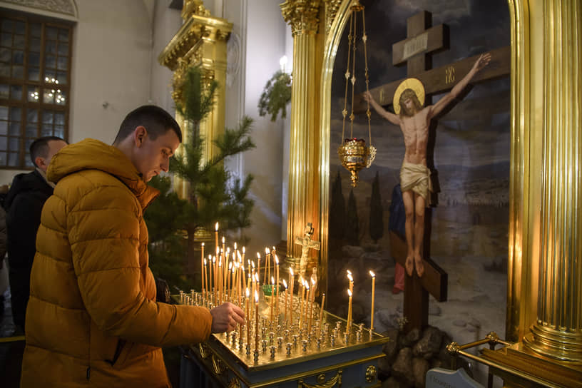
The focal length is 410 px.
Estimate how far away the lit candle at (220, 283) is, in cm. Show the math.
Edges: (219, 257), (220, 304)
True size: about 27.1 cm
Apparent size = sqrt((220 - 219)^2 + (304 - 257)^2) = 47 px
Depth = focal length * true size / apparent size = 410 * 27.1 / 47 = 236.4 cm
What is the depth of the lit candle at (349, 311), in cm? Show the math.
Edges: (349, 289), (348, 334)
True size: about 21.4 cm
Apparent size = sqrt((349 - 348)^2 + (334 - 289)^2) = 45 px
Depth = focal length * true size / apparent size = 410 * 21.4 / 45 = 195.0 cm
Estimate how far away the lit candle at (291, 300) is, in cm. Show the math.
Edges: (291, 267), (291, 325)
True size: about 29.5 cm
Apparent size = 325 - 267 = 58 px
Depth = focal length * true size / apparent size = 410 * 29.5 / 58 = 208.5 cm
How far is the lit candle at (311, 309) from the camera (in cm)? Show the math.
Edges: (313, 277), (309, 334)
True size: about 27.7 cm
Apparent size = sqrt((313 - 309)^2 + (334 - 277)^2) = 57 px
Depth = focal length * true size / apparent size = 410 * 27.7 / 57 = 199.2 cm
